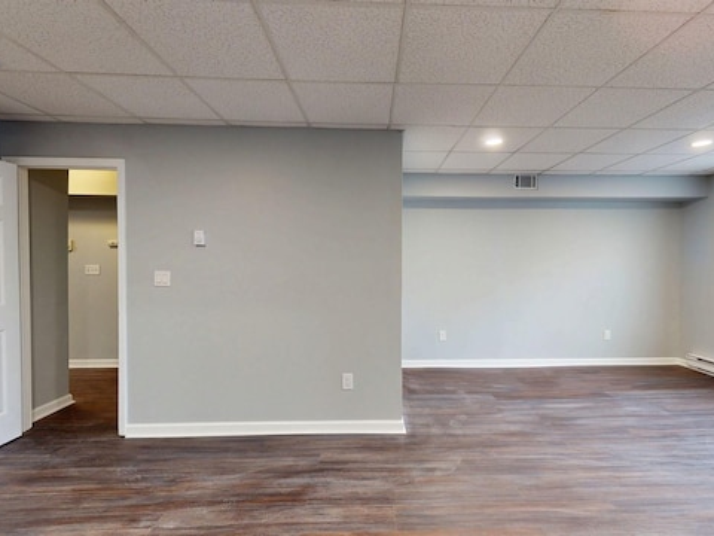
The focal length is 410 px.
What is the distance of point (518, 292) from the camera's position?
5276 mm

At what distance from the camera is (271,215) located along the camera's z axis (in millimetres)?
3309

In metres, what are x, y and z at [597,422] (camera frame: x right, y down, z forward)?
(2.09, 1.33, 3.39)

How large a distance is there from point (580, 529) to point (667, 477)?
3.06 feet

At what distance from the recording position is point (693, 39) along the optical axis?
1773 mm

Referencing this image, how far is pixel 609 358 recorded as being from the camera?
5.20 metres

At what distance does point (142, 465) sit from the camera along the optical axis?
2856mm

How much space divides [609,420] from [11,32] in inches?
185

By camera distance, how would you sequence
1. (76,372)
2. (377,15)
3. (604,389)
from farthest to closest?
(76,372) → (604,389) → (377,15)

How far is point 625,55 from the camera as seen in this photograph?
76.6 inches

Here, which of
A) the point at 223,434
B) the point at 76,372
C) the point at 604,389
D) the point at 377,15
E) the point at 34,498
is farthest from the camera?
the point at 76,372

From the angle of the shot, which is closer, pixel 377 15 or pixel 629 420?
pixel 377 15

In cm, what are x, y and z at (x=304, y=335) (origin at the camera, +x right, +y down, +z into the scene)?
(-41, 54, 331)

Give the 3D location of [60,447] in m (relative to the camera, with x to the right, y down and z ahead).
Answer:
(-2.15, 1.31, 3.16)

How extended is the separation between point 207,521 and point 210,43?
95.9 inches

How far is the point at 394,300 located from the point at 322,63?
1.80 metres

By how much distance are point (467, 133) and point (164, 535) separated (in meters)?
3.25

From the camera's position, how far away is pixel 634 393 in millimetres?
4089

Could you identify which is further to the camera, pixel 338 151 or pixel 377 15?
pixel 338 151

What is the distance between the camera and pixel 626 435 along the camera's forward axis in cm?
311

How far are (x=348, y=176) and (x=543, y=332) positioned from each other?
362 centimetres

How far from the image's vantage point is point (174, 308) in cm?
332

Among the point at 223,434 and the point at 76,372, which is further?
the point at 76,372
